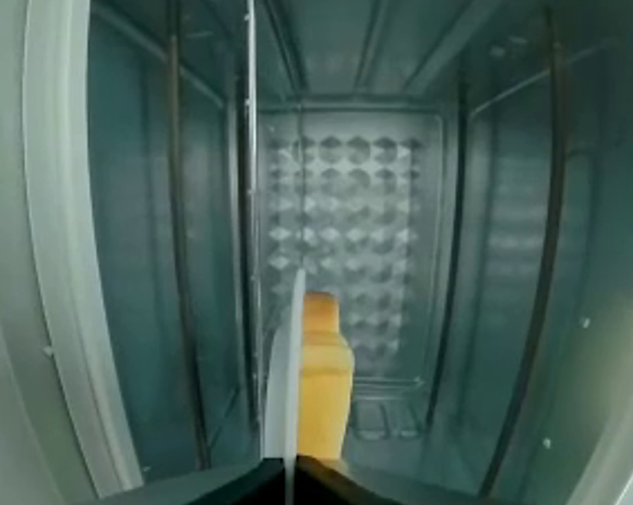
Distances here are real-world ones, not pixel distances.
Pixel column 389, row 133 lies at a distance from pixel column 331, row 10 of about 7 in.
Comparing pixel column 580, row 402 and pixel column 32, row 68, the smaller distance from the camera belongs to pixel column 32, row 68.
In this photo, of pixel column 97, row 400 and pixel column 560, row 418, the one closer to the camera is pixel column 97, row 400.
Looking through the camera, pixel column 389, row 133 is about 12 in away.
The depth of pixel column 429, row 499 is 3 in.
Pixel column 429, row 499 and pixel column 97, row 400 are 5 in apart.
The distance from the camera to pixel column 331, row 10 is 6 in.
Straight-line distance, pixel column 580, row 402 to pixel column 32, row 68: 10 in.
